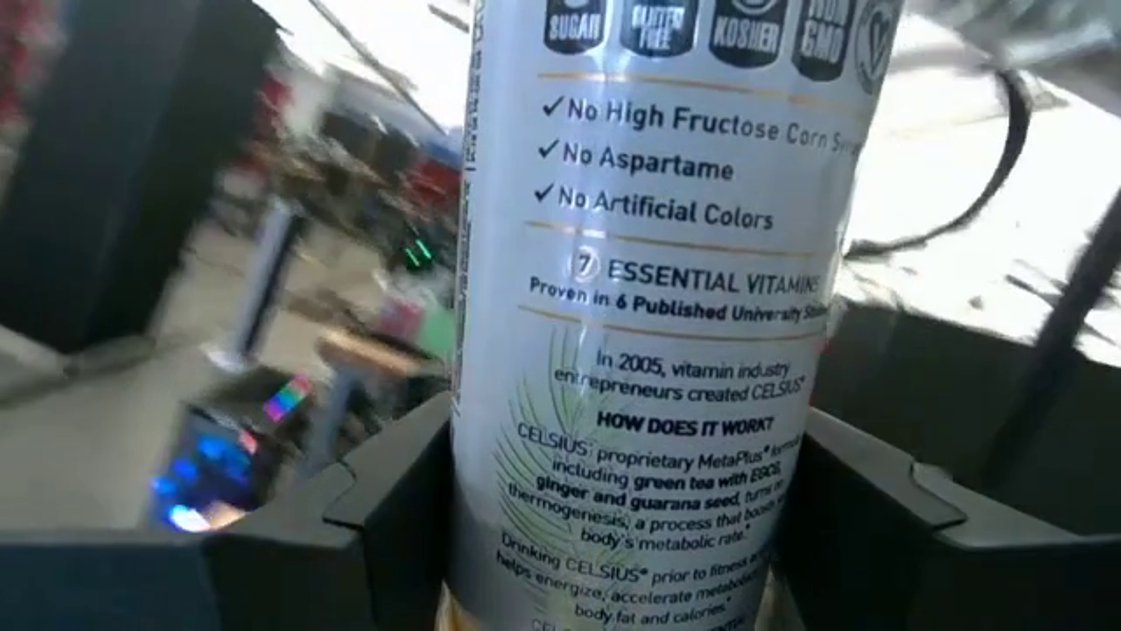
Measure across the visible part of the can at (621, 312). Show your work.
Actual size ~ 4.8 cm
Edge pixels: (458, 305), (827, 321)
Size in the image = sqrt((827 - 458)**2 + (321 - 305)**2) = 369 px
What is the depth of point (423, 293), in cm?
197.4
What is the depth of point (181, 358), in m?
2.916
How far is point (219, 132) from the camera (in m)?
2.522
